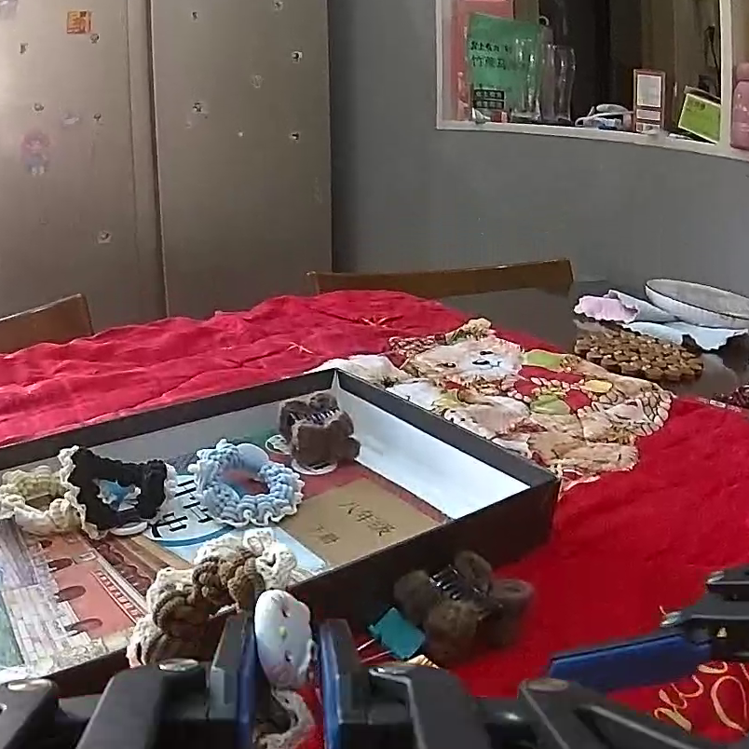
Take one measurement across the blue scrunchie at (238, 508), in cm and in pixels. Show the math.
Real span ≈ 6.3 cm
Opposite edges: (193, 465), (297, 507)
Span in pixels = √((297 − 193)² + (507 − 465)²) = 112 px
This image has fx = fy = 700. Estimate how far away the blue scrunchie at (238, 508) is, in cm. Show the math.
Distance from the camera = focal length × real span / span in pixels = 700 × 6.3 / 112 = 39.4 cm
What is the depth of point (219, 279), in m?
1.621
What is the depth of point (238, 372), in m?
0.621
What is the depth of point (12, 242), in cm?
136.3
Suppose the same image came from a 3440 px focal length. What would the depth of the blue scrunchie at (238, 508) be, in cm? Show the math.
Distance from the camera = focal length × real span / span in pixels = 3440 × 6.3 / 112 = 193.5 cm
